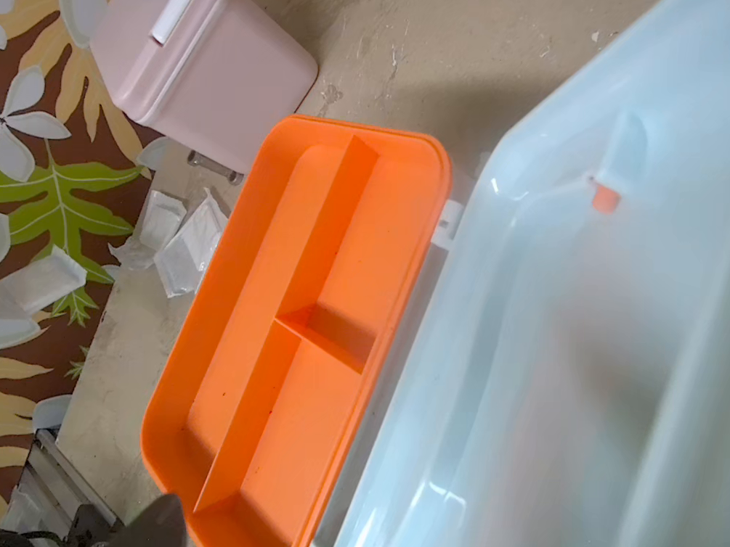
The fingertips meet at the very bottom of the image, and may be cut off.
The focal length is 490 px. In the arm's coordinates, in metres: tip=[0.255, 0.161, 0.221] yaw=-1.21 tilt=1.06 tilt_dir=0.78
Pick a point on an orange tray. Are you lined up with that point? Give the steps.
Orange tray: at (274, 365)
Going straight down, the gripper lands at: (642, 513)
Gap right in the picture ≈ -0.156 m
Gap up in the picture ≈ 0.067 m
Picture right, in the arm's axes = (cos(yaw), sin(yaw)) = (cos(-1.21), sin(-1.21)) = (0.353, -0.936)
Picture up, in the arm's axes = (-sin(yaw), cos(yaw)) = (0.936, 0.353)
Move = gap right × picture right + gap up × picture up = -0.156 × (0.353, -0.936) + 0.067 × (0.936, 0.353) = (0.008, 0.170) m
Target = tip + move = (0.255, 0.161) + (0.008, 0.170) = (0.263, 0.331) m
Distance to move = √(0.008² + 0.170²) = 0.170 m
Lined up (within 0.02 m)? 0.170 ≥ 0.02, so no
